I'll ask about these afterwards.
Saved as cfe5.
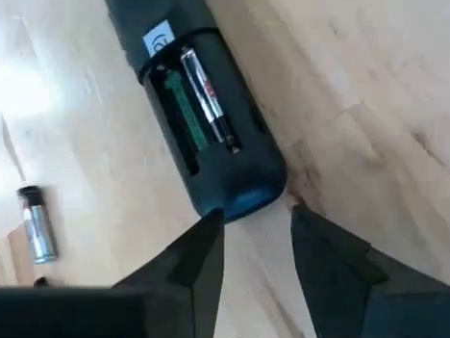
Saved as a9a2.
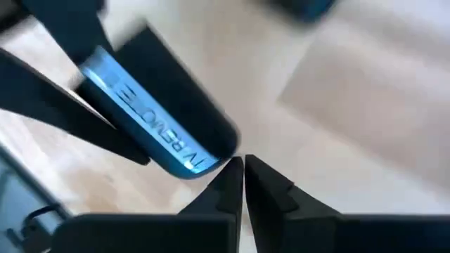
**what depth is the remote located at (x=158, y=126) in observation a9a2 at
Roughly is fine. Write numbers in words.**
Nine centimetres

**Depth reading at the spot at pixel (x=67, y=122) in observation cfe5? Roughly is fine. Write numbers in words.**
Seventeen centimetres

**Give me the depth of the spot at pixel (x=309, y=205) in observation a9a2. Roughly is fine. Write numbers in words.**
Six centimetres

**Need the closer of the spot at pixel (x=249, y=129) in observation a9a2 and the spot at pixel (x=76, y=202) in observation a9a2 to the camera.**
The spot at pixel (x=249, y=129) in observation a9a2

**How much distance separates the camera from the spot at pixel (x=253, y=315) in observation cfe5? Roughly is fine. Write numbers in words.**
Twelve centimetres

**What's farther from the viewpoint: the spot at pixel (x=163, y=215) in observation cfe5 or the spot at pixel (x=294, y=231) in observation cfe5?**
The spot at pixel (x=163, y=215) in observation cfe5

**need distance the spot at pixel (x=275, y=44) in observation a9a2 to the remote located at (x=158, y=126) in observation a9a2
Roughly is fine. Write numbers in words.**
Ten centimetres

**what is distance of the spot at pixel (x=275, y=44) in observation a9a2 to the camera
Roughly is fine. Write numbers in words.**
Fifteen centimetres

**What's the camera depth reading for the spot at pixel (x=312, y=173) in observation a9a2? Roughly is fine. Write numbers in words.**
Fourteen centimetres

